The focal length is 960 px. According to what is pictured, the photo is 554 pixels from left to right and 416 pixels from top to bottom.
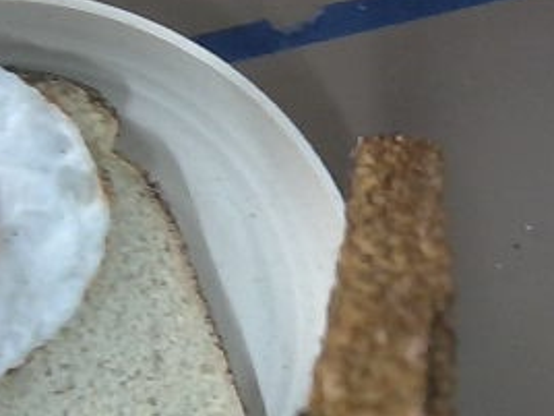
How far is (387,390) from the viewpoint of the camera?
12.0cm

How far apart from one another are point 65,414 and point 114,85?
0.094 metres

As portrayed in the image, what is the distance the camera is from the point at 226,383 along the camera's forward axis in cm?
28.2

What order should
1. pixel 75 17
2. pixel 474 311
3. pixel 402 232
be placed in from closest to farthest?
pixel 402 232 < pixel 75 17 < pixel 474 311

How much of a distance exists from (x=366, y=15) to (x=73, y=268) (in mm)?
113

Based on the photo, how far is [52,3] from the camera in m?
0.244

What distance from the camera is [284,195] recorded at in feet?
0.903

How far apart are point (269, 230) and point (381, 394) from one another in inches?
6.51

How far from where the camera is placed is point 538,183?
1.009 feet

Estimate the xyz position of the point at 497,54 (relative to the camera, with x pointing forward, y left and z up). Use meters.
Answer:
(0.296, -0.069, 0.048)

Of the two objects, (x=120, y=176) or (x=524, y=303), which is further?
(x=524, y=303)

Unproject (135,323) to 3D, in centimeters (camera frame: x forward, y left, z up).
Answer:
(27.4, 4.0, -3.3)

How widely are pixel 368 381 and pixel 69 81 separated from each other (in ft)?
0.539

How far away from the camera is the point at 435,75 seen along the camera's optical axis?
29.5 centimetres

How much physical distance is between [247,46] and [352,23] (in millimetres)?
33

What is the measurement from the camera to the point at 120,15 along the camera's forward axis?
0.811 ft

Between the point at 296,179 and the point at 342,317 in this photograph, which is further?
the point at 296,179

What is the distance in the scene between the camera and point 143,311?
0.274m

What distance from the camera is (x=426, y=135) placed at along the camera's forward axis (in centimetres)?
29.8

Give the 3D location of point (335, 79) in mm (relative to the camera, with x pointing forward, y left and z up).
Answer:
(290, -18, 39)

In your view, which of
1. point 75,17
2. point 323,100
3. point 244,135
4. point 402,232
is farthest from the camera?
point 323,100

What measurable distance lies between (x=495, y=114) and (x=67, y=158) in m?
0.133
